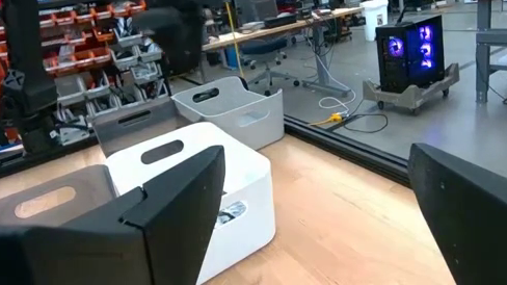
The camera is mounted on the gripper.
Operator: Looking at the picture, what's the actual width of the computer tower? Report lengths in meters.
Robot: about 0.54 m
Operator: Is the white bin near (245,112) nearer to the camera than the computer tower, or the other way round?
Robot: the white bin
